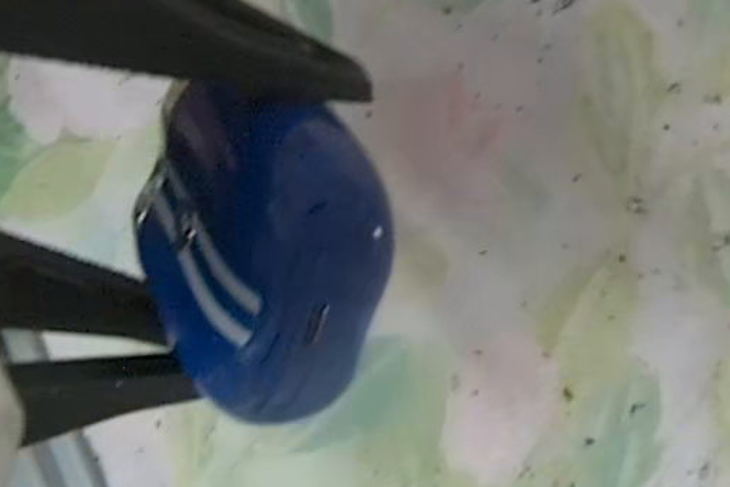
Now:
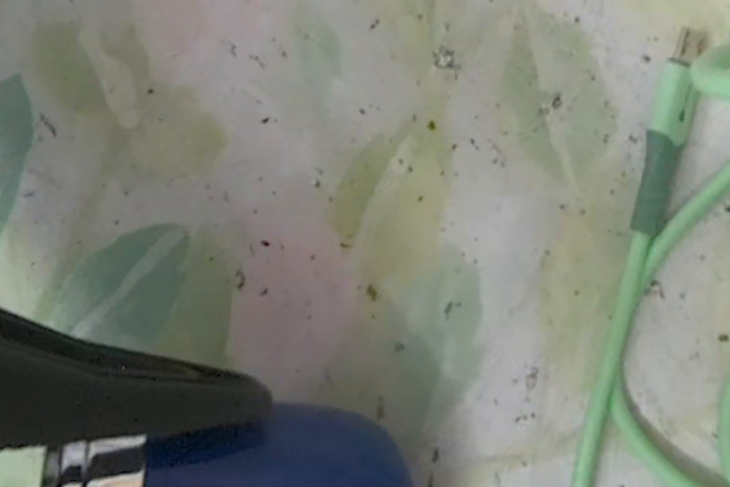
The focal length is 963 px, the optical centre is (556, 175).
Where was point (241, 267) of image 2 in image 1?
[457, 373]
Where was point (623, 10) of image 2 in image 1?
out of view
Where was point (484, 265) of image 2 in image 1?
[665, 375]
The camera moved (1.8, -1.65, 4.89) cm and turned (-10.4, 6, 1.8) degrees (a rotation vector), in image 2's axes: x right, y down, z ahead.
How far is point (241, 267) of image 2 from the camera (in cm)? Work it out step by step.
In image 1: (457, 373)
Lens distortion: small, but non-square pixels can throw off triangulation
Depth by eye ≈ 22.6 cm
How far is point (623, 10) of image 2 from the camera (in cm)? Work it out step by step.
In image 1: out of view, so can't triangulate
Depth by eye ≈ 19.7 cm
